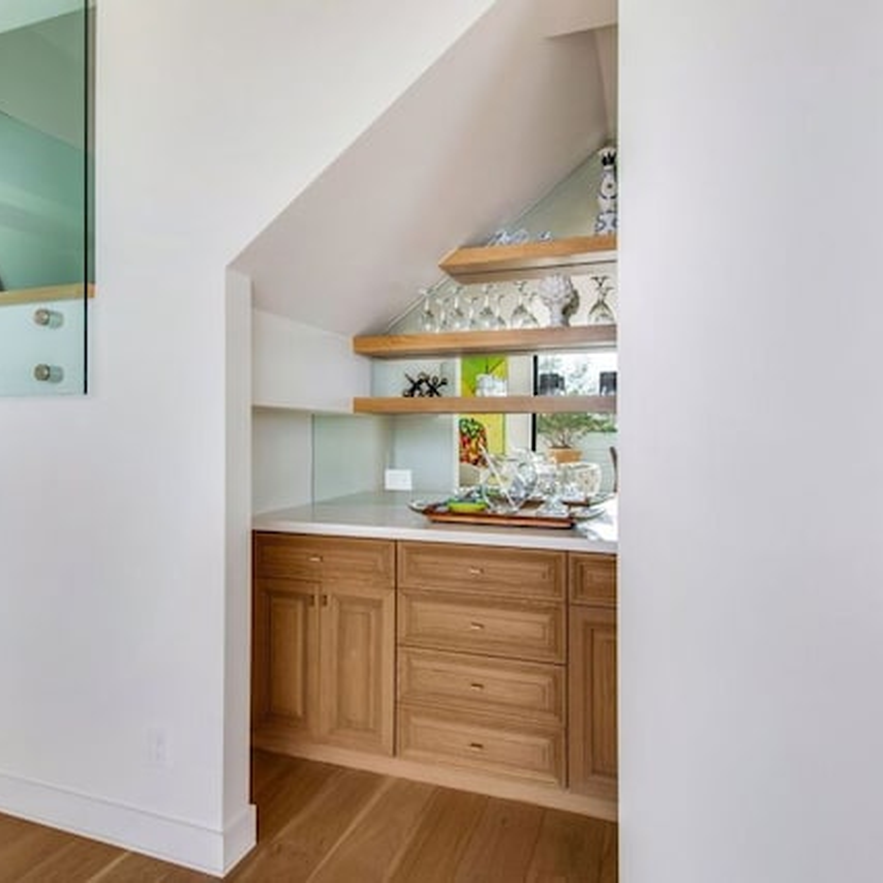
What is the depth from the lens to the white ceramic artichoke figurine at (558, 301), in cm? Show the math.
Opposite edges: (558, 275), (558, 326)
True size parallel to the image plane ≈ 21.5 cm
Size in the image = 326 - 275 = 51 px
Focal length ≈ 630 px
Depth = focal length · true size / size in the image = 630 · 21.5 / 51 = 265.6 cm
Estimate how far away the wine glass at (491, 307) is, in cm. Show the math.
Opposite edges: (489, 284), (489, 329)
True size parallel to the image plane ≈ 20.6 cm
Size in the image = 329 - 284 = 45 px
Depth = focal length · true size / size in the image = 630 · 20.6 / 45 = 288.4 cm
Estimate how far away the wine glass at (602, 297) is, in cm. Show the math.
Opposite edges: (602, 275), (601, 324)
True size parallel to the image plane ≈ 21.3 cm
Size in the image = √((602 - 601)² + (324 - 275)²) = 49 px
Depth = focal length · true size / size in the image = 630 · 21.3 / 49 = 273.9 cm
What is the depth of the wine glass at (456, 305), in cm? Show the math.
Opposite edges: (454, 286), (460, 330)
True size parallel to the image plane ≈ 21.3 cm
Size in the image = √((460 - 454)² + (330 - 286)²) = 44 px
Depth = focal length · true size / size in the image = 630 · 21.3 / 44 = 305.0 cm
